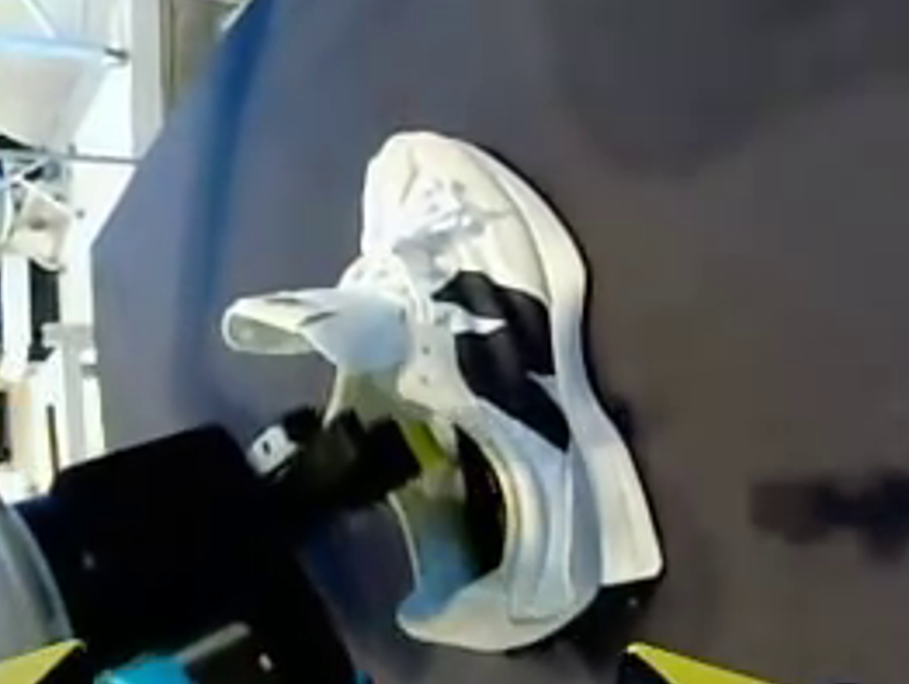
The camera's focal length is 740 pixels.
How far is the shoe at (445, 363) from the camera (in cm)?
35.4
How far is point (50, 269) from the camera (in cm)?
428.1
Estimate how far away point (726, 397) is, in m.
0.299
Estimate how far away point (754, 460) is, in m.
0.287
